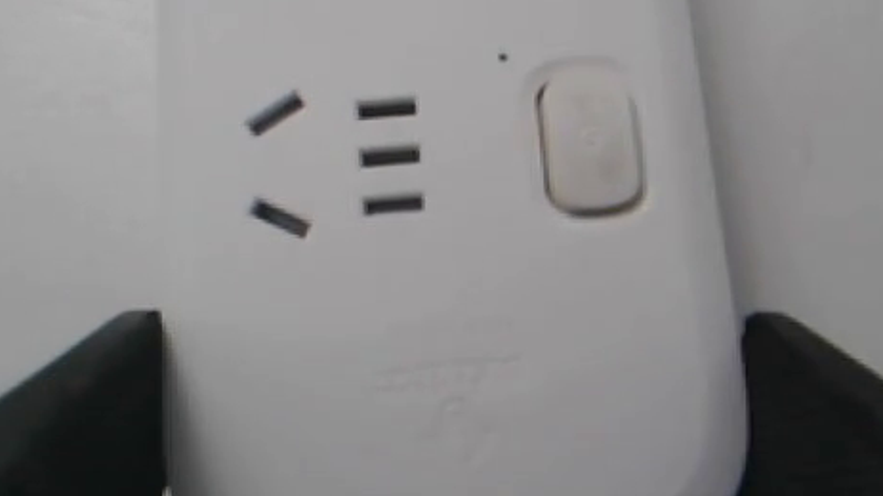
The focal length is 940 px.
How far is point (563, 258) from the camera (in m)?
0.110
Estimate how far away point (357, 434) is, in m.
0.106
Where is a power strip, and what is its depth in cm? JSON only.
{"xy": [443, 231], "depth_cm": 11.0}
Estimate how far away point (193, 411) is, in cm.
10.8
